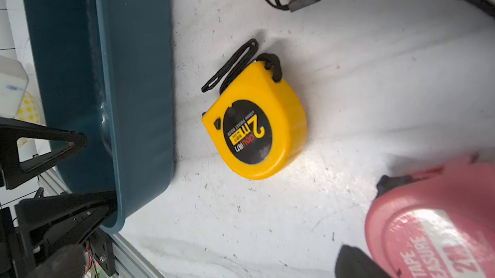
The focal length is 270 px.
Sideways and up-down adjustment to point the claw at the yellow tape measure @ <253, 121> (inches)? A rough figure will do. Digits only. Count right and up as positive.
(1, 1)
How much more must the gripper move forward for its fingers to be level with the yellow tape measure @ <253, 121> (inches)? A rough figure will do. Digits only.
3
